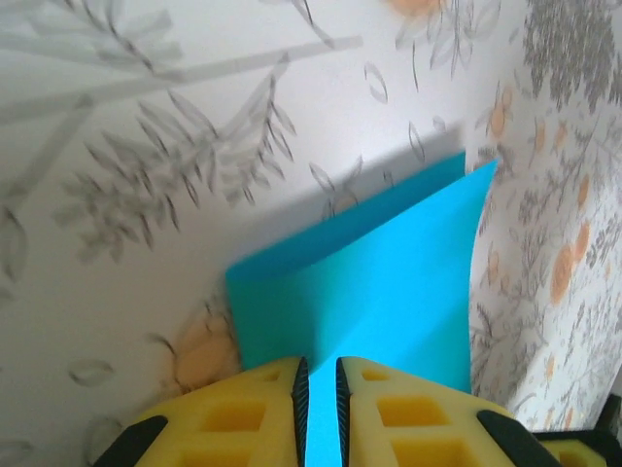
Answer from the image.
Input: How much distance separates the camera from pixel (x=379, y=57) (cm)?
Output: Looks like 9.9 centimetres.
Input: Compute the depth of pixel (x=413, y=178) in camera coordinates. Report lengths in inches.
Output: 4.6 inches, roughly.
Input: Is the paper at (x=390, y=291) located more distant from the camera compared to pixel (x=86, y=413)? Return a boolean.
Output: True
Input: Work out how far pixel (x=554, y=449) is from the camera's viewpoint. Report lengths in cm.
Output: The depth is 16.2 centimetres.
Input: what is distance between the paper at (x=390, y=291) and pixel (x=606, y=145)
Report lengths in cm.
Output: I'd say 24.7 centimetres.
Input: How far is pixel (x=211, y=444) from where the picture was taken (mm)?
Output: Around 57 millimetres.
